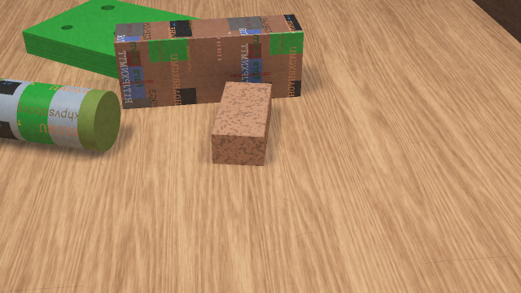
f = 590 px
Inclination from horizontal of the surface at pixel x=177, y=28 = 0 deg
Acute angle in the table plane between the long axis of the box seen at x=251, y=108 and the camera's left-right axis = 85 deg
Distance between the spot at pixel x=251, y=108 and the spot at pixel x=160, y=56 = 11 centimetres
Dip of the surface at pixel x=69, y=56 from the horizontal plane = 90 deg
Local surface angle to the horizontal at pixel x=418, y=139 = 0 deg
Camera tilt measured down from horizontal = 34 deg
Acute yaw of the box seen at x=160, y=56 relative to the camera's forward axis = 81 deg
